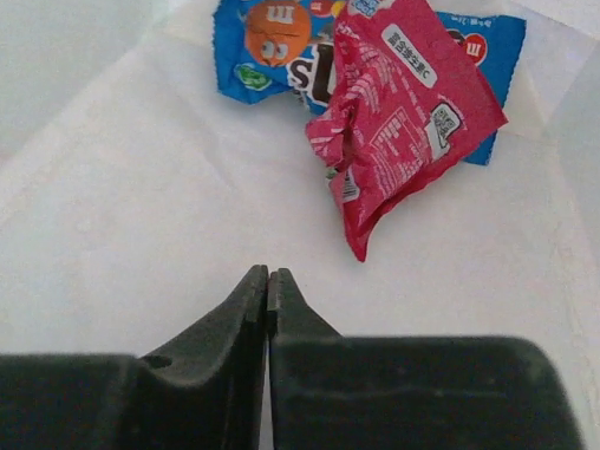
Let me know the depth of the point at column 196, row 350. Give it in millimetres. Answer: ~81 millimetres
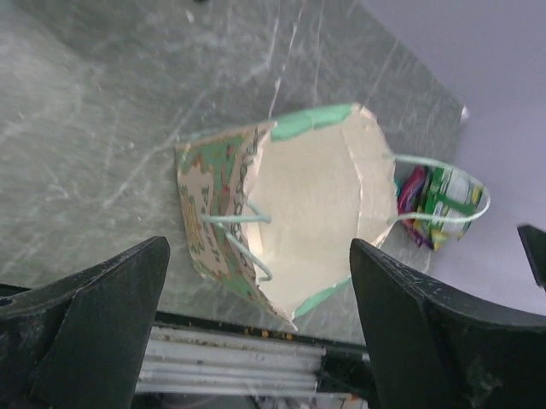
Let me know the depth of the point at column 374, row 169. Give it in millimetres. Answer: ~386 millimetres
